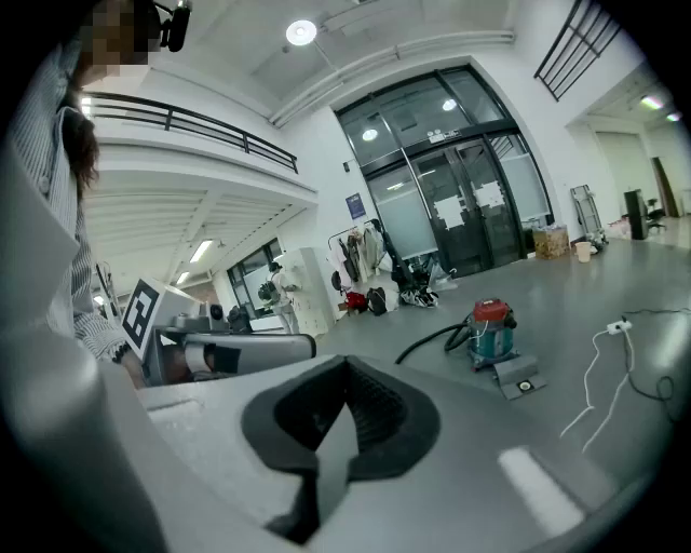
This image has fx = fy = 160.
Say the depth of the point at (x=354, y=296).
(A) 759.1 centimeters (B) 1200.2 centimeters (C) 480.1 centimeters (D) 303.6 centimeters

D

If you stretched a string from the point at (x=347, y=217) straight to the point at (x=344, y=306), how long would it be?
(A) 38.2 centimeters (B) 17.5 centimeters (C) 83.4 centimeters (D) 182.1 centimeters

D

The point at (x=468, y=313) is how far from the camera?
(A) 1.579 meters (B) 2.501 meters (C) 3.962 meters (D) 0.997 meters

A

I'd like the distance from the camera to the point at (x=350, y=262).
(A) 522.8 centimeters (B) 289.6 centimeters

B

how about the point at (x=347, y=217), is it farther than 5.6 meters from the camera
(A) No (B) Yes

A

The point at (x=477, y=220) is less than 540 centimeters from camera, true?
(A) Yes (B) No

A

